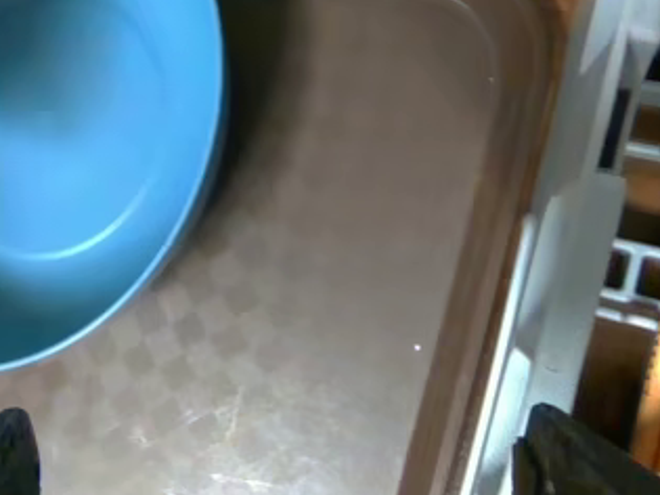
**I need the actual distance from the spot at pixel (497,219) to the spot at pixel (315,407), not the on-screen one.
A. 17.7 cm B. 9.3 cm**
B.

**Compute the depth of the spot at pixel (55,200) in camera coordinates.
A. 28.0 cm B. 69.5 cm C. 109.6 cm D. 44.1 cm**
A.

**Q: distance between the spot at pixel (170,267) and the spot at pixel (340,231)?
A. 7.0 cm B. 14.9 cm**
A.

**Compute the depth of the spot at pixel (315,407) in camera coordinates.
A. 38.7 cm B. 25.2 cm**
B.

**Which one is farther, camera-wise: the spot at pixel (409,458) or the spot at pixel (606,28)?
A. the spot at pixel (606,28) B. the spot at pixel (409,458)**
B.

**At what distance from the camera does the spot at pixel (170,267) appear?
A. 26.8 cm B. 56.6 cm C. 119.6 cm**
A.

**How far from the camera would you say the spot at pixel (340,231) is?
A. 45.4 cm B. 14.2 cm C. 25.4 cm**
C.

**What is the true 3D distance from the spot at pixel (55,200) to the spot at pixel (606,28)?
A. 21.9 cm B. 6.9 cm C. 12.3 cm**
A.

